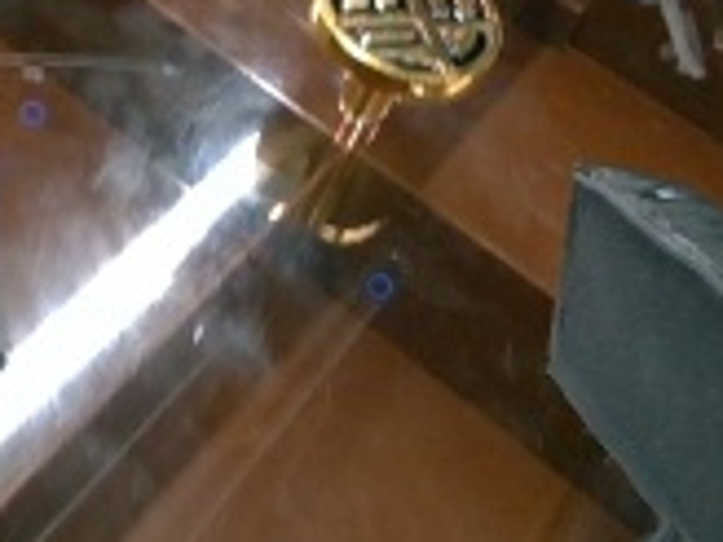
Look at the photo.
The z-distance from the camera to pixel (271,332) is 22.3 cm.
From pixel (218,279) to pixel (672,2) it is 14.6 cm.
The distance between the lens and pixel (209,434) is 20.8 cm.
